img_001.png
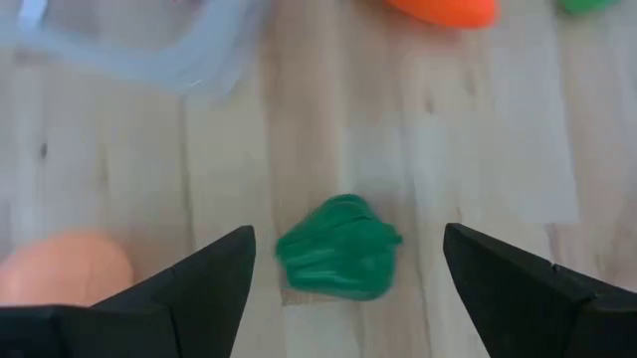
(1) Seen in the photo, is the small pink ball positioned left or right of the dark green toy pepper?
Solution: Left.
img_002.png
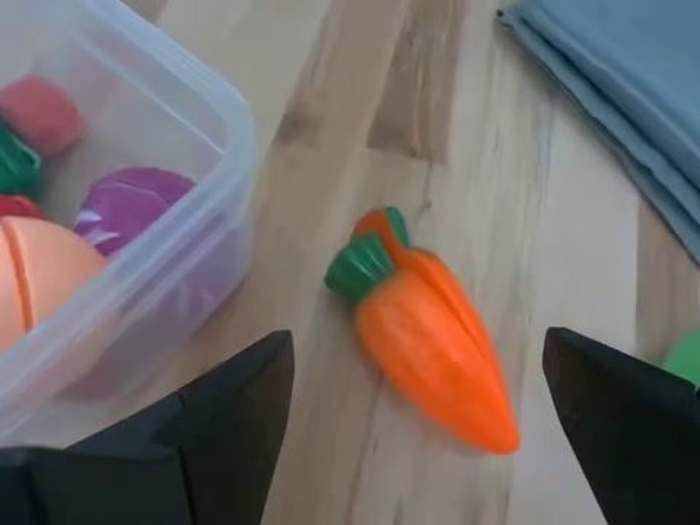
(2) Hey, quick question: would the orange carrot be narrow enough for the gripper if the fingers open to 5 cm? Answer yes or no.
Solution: Yes.
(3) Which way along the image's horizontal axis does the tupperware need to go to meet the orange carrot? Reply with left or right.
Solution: Right.
